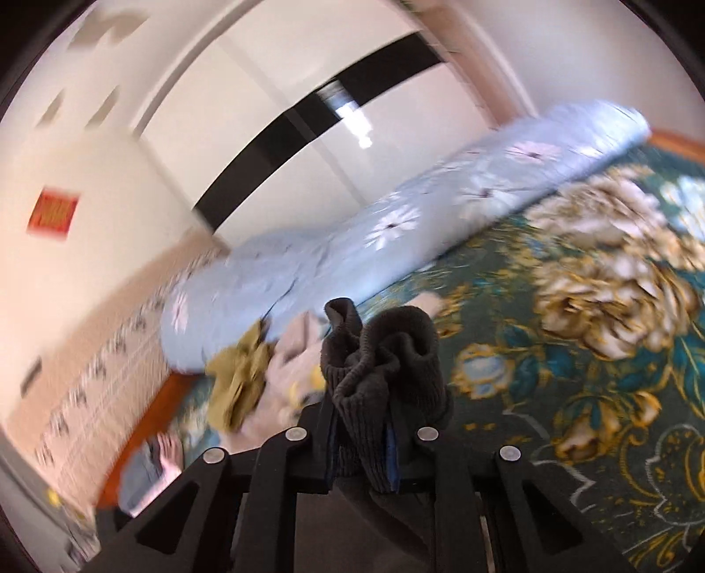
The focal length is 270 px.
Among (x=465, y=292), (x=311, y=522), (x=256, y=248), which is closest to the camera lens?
(x=311, y=522)

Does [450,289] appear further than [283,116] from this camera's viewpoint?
No

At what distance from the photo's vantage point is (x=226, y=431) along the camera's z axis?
0.451 meters

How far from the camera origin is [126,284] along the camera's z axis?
40.69 inches

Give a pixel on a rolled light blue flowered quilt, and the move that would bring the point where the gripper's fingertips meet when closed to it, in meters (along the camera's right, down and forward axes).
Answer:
[353,246], offset (-0.014, -0.235, 0.710)

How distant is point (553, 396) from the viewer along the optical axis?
205 millimetres

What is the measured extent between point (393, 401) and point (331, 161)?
1.765m

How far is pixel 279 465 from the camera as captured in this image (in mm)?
61

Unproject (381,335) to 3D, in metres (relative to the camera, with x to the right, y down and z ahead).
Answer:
(0.009, 0.010, 0.102)

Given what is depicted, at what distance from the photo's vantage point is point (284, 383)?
1.591ft

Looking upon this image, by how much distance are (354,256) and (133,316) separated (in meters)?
1.108

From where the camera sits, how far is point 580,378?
19.3 cm

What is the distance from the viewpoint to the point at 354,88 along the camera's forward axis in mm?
1242

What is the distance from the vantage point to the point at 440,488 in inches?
2.06

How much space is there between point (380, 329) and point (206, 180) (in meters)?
2.136

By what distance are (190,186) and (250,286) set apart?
1450mm

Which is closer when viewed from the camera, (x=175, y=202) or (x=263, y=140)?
(x=263, y=140)

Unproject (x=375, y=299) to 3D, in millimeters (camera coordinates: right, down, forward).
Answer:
(42, -23, 611)
